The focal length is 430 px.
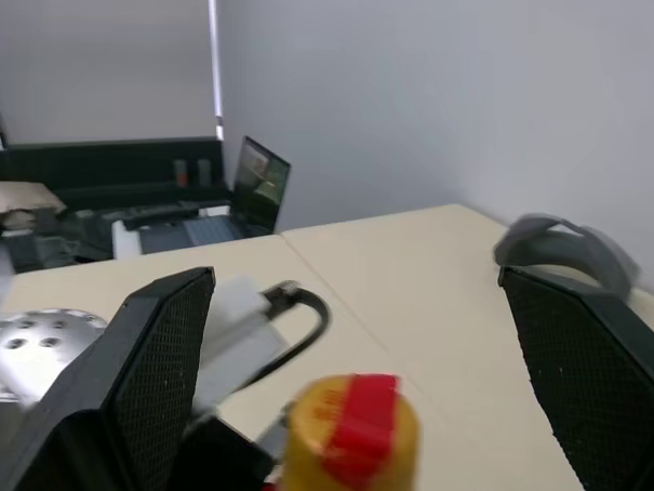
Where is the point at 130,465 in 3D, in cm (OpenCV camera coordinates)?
(-2.9, 3.2, 6.2)

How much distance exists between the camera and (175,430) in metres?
0.08

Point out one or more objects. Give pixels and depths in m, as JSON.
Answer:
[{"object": "yellow cap", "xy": [347, 429], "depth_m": 0.097}]

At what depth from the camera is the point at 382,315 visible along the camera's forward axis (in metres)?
0.51

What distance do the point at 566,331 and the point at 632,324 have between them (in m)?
0.01

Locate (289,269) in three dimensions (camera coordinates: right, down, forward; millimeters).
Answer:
(-53, 34, 593)

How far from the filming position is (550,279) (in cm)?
8.7

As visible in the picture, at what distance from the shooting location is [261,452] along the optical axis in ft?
0.49

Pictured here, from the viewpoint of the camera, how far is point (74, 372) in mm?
61

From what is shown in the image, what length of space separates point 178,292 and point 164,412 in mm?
21

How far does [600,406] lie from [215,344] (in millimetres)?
90

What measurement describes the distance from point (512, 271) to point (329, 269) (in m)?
0.50

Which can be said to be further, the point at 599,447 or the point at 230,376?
the point at 230,376

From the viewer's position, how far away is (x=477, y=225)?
753 mm

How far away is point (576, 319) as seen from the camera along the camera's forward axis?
7.5cm

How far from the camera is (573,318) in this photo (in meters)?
0.08

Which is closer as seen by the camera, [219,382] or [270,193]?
[219,382]

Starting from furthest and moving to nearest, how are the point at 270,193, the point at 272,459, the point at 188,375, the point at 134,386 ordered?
the point at 270,193 > the point at 272,459 > the point at 188,375 > the point at 134,386
